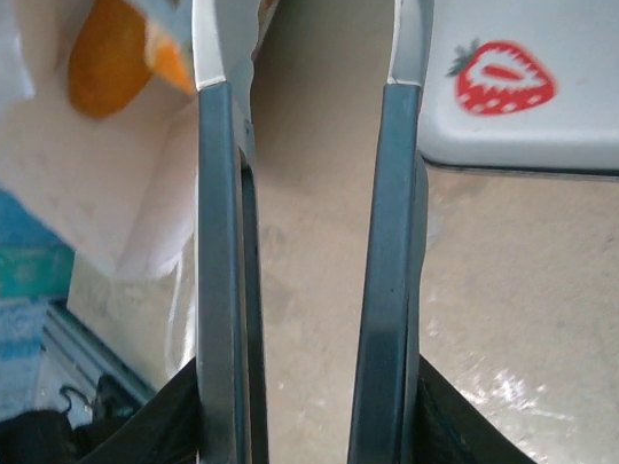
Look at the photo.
depth at point (96, 353): 602 mm
lens-to-point (327, 345) distance: 354 mm
point (612, 390) → point (288, 209) length: 254 mm
real distance point (53, 307) to point (413, 9): 776 mm
point (612, 390) vs point (413, 9) nearer: Point (413, 9)
